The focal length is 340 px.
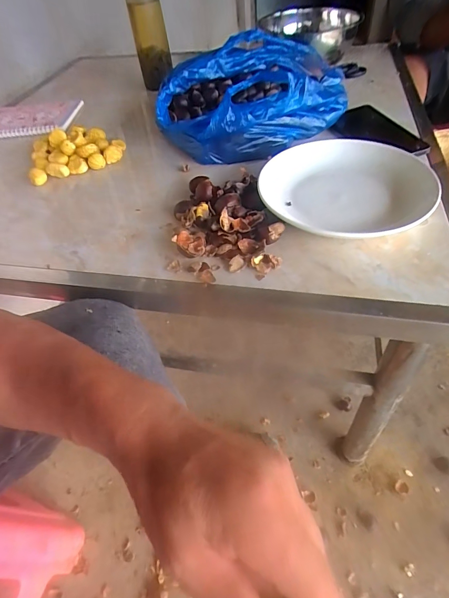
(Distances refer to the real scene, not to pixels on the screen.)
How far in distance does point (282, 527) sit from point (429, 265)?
0.307 m

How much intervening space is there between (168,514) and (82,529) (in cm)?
66.4

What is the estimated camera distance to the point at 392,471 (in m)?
0.682

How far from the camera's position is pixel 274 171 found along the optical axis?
1.468ft

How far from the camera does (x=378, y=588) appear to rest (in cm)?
56.7

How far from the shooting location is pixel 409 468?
684 millimetres

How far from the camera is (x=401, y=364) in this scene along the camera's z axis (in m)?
0.417

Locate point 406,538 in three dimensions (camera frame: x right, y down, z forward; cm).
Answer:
(32.2, 42.5, 60.7)

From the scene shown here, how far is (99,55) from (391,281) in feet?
3.659

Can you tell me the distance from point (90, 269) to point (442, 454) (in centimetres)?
76.0

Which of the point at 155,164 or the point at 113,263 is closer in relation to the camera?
the point at 113,263

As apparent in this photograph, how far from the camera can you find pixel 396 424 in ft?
2.433

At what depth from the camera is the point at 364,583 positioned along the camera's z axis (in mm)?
573

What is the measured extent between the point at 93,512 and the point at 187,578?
2.152ft

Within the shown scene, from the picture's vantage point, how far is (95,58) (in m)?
1.049

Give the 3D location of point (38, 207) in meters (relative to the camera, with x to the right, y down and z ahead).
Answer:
(-0.263, -0.129, 0.484)

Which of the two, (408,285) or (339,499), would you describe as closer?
(408,285)

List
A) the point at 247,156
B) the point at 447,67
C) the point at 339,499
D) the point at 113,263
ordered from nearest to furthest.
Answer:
the point at 113,263 < the point at 247,156 < the point at 339,499 < the point at 447,67

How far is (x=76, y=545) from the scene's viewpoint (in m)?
0.630

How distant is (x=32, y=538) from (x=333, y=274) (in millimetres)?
594

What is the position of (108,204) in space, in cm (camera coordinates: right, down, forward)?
(-16.1, -13.2, 47.4)

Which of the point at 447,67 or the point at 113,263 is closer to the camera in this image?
the point at 113,263

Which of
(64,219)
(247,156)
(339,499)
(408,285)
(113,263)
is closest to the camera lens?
(408,285)
